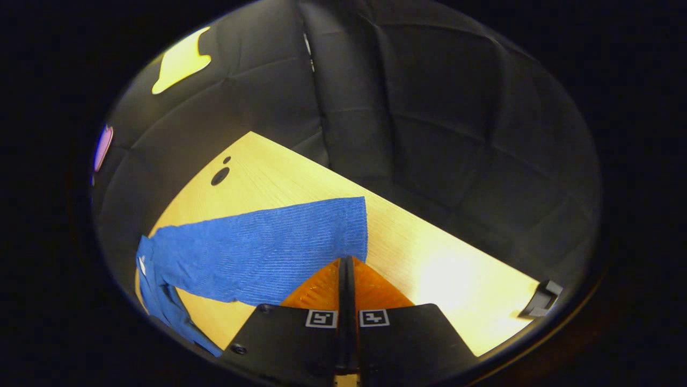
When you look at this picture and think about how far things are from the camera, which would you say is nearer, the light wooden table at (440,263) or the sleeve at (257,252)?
The light wooden table.
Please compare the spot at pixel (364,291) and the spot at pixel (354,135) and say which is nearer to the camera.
The spot at pixel (364,291).
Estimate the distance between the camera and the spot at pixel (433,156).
469 millimeters.
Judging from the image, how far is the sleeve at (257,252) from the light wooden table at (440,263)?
188 millimeters.
